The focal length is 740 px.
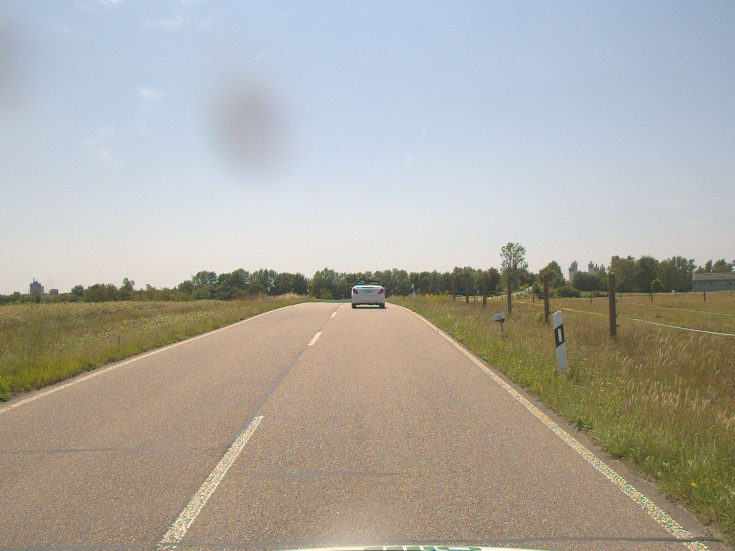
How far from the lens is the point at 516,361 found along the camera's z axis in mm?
11441

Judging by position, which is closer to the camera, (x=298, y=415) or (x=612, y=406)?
(x=612, y=406)

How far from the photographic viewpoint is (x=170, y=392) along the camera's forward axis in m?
9.53

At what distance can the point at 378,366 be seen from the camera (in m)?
12.0

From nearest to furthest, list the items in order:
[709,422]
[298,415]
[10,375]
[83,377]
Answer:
[709,422] < [298,415] < [10,375] < [83,377]

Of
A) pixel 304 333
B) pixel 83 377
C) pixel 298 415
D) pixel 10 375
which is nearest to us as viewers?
pixel 298 415

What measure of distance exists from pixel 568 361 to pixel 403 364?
2867 mm

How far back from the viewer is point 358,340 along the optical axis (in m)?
16.8

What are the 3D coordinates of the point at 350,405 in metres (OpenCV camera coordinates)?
(-0.19, 1.40, 8.37)

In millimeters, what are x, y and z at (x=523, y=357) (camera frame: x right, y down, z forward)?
(2419, 1216, 11432)

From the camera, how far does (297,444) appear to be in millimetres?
6503

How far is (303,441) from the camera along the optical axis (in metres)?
6.67

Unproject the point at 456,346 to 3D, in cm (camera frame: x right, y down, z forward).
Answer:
(182, 140, 1519)

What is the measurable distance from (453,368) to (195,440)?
576 cm

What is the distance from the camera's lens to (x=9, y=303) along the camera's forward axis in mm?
33250

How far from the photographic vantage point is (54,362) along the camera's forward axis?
11092mm

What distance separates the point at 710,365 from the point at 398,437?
507 cm

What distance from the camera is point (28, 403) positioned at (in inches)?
350

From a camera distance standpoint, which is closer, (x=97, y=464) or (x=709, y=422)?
(x=97, y=464)

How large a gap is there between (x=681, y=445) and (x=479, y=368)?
617 cm

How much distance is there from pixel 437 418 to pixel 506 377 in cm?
336

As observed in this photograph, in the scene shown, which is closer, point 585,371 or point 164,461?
point 164,461

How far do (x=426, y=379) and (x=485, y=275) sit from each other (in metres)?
19.0
